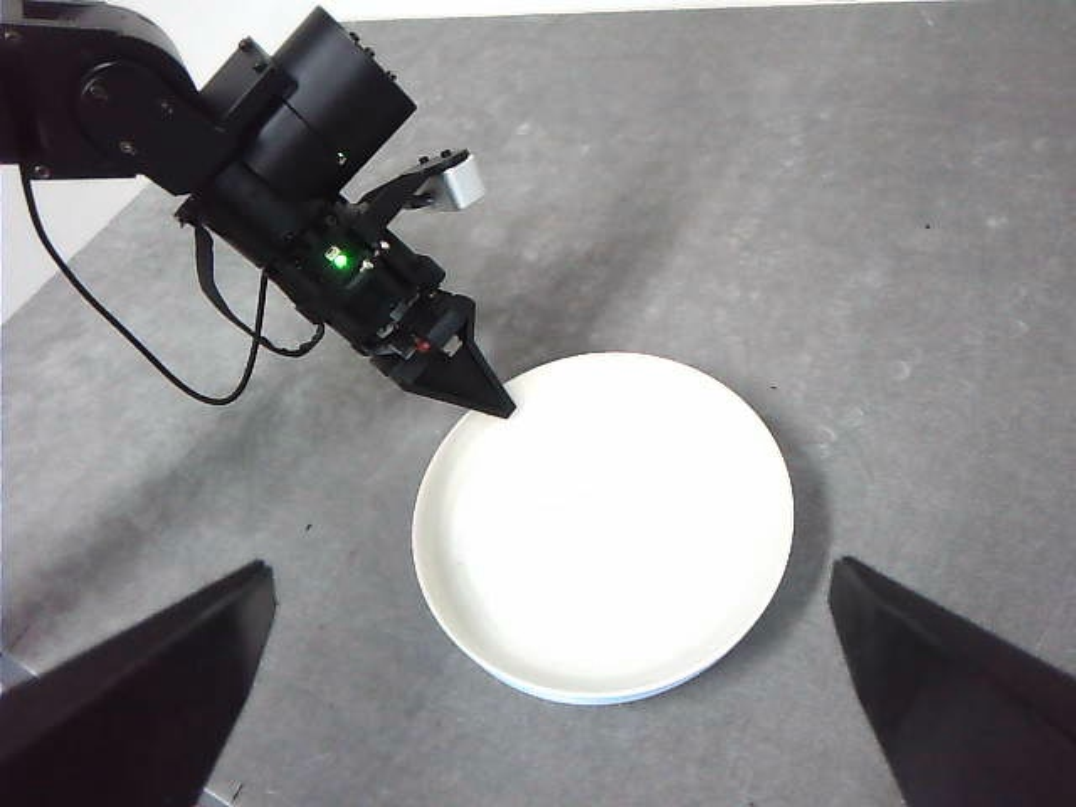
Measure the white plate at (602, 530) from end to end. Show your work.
Real size ≈ 20.2 cm
Edges: (472, 657), (734, 395)
Size in pixels = √((734 − 472)² + (657 − 395)²) = 371 px
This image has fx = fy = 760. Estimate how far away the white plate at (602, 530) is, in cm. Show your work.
Distance from the camera = focal length × real size / size in pixels = 760 × 20.2 / 371 = 41.4 cm
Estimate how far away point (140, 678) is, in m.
0.088
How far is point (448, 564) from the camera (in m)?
0.437
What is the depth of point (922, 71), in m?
0.618
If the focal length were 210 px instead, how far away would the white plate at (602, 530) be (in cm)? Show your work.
Distance from the camera = focal length × real size / size in pixels = 210 × 20.2 / 371 = 11.4 cm
